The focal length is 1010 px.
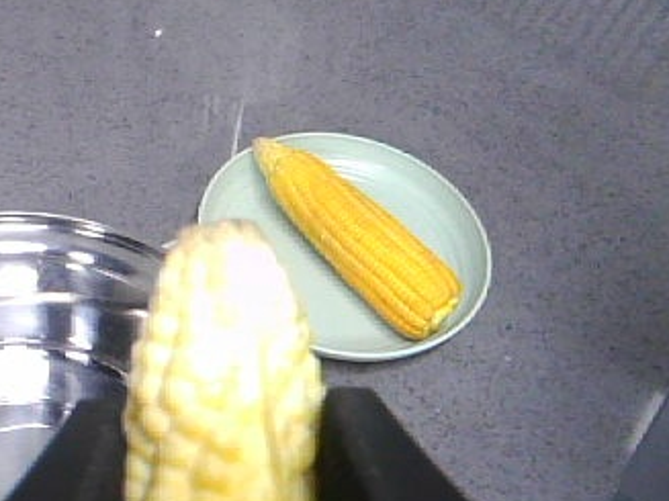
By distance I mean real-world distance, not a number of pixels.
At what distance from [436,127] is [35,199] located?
12.60 inches

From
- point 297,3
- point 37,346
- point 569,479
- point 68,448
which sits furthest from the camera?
point 297,3

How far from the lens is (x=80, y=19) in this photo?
0.843m

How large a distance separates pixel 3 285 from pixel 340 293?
24.6cm

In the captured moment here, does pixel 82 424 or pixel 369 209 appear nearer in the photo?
pixel 82 424

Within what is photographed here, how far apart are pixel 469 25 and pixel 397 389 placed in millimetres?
394

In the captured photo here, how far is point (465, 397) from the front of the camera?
661 mm

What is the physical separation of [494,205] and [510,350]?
127 millimetres

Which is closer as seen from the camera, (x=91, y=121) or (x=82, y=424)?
(x=82, y=424)

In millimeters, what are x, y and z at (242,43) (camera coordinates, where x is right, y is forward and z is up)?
(-76, 835, 172)

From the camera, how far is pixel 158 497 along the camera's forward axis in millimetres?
111

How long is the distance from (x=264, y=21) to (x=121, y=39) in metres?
0.124

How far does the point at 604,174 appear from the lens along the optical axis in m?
0.818

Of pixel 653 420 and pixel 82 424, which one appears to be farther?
pixel 653 420

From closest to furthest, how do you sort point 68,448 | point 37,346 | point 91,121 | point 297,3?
point 68,448 → point 37,346 → point 91,121 → point 297,3

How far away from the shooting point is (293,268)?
0.689 m

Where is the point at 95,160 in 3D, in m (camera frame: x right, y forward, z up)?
(-0.177, 0.736, 0.066)

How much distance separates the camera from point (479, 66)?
875mm

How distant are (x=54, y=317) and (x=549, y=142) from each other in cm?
45.7

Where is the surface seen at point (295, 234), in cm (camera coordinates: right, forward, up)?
(-2.7, 70.3, 1.1)

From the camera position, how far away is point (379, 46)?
34.19 inches

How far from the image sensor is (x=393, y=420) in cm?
11.1

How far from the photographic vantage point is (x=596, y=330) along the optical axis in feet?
2.356
